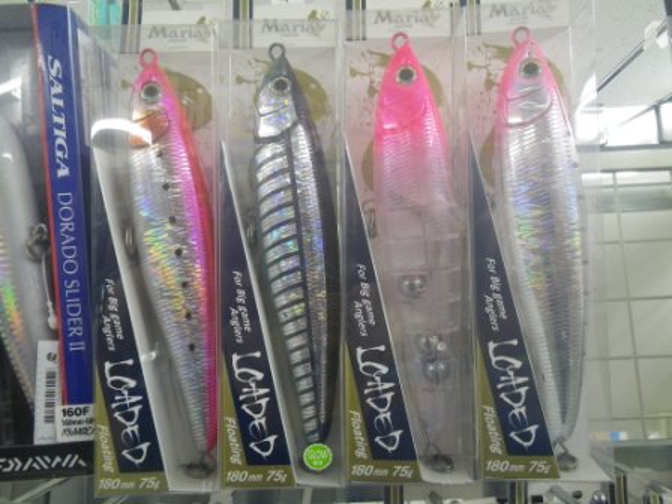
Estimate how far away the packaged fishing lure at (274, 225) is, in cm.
25.2
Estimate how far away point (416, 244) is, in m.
0.23
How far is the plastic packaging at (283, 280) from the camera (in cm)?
25.2
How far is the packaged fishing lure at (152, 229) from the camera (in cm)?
25.1
